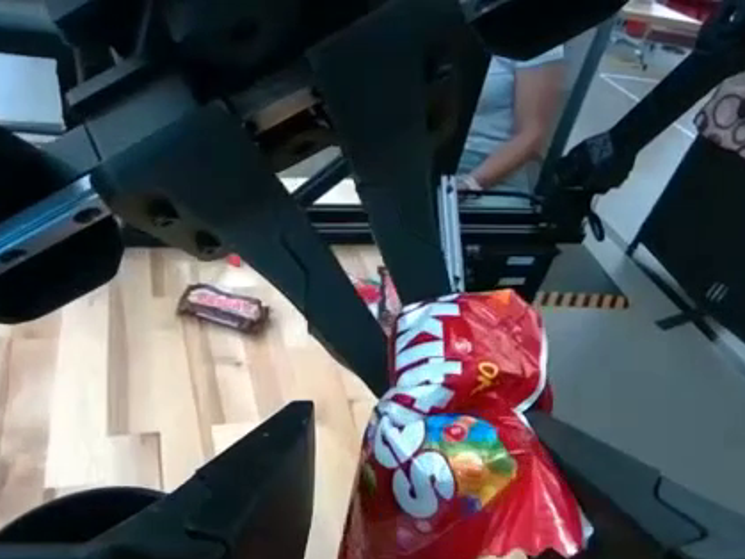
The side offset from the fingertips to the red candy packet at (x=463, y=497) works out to 0.2 inches to the right.
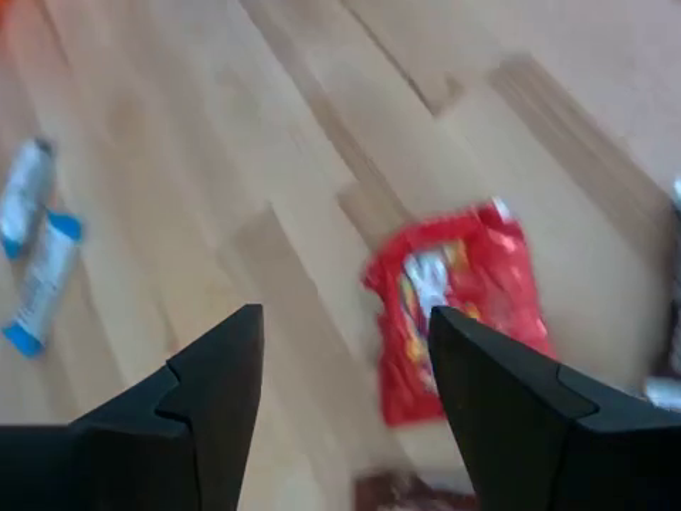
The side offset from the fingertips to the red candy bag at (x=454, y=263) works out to 1.7 inches to the right.
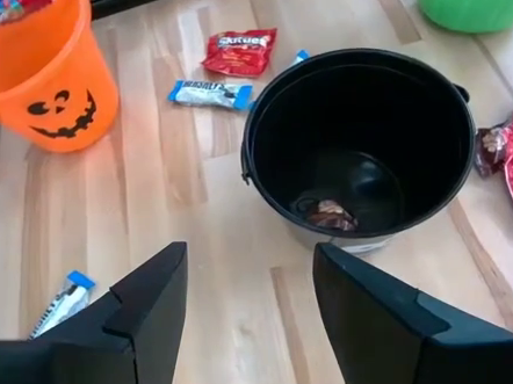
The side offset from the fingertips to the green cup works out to 8.8 inches to the right.
